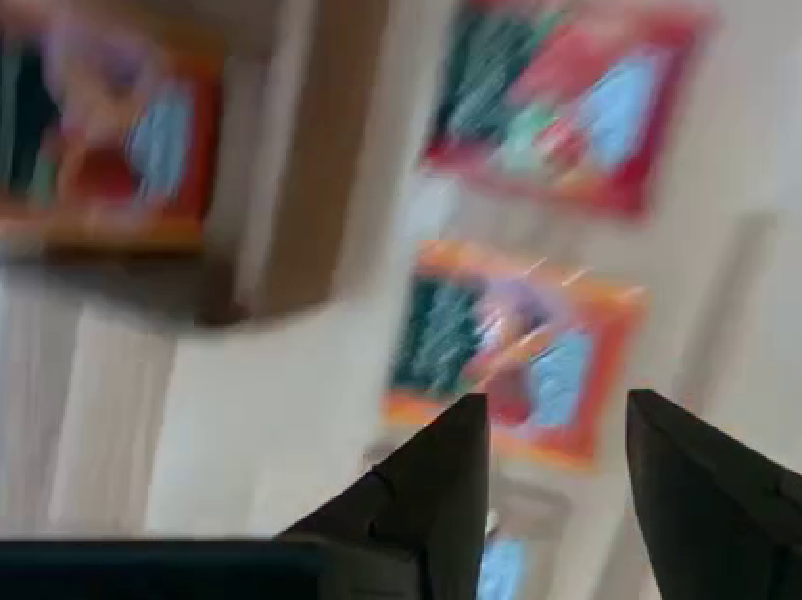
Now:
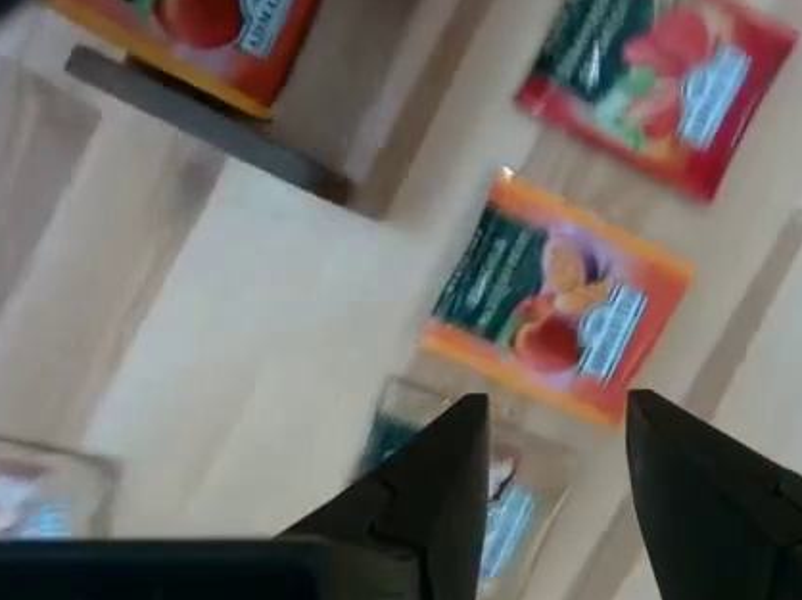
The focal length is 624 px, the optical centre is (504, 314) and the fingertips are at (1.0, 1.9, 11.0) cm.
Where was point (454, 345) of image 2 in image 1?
[414, 409]
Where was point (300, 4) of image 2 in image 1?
[198, 141]
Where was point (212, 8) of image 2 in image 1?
[104, 179]
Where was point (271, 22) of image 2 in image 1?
[170, 166]
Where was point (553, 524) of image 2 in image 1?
[549, 565]
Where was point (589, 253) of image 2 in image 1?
[528, 299]
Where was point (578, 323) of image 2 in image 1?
[529, 371]
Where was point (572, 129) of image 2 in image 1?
[484, 180]
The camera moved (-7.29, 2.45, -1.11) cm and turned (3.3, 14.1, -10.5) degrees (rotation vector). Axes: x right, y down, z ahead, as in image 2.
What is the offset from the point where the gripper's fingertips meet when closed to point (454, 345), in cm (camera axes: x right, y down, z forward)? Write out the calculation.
Same point in image 1: (414, 409)
Lens distortion: small
Corrected for the turn = (414, 409) rotated by (-3.3, -14.1, 10.5) degrees = (226, 420)
Disparity in x = 226 - 454 = -228 px
Pixels from centre = 226 - 504 = -278 px
Depth = (focal length * move right - pixels from centre * move ahead) / disparity = (624 * (-7.29) - (-278) * (-1.11)) / (-228) = (-4548.96 - 308.58) / (-228) = -4857.54 / (-228) = 21.3 cm
Right of the camera = (x - centre x) * depth / focal length = (454 - 504) * 21.3 / 624 = -1.7 cm
Down from the camera = (y - centre y) * depth / focal length = (345 - 314) * 21.3 / 624 = 1.1 cm
From the fingertips = (right, down, depth) - fingertips = (-1.7, 1.1, 21.3) - (1.0, 1.9, 11.0) = (-2.7, -0.8, 10.3) cm
Between the fingers? no
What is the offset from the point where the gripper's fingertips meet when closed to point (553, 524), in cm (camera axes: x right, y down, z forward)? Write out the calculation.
Same point in image 1: (549, 565)
Lens distortion: small
Corrected for the turn = (549, 565) rotated by (-3.3, -14.1, 10.5) degrees = (342, 604)
Disparity in x = 342 - 553 = -211 px
Pixels from centre = 342 - 504 = -162 px
Depth = (focal length * move right - pixels from centre * move ahead) / disparity = (624 * (-7.29) - (-162) * (-1.11)) / (-211) = (-4548.96 - 179.82) / (-211) = -4728.78 / (-211) = 22.4 cm
Right of the camera = (x - centre x) * depth / focal length = (553 - 504) * 22.4 / 624 = 1.8 cm
Down from the camera = (y - centre y) * depth / focal length = (524 - 314) * 22.4 / 624 = 7.5 cm
From the fingertips = (right, down, depth) - fingertips = (1.8, 7.5, 22.4) - (1.0, 1.9, 11.0) = (0.8, 5.6, 11.4) cm
Between the fingers? no
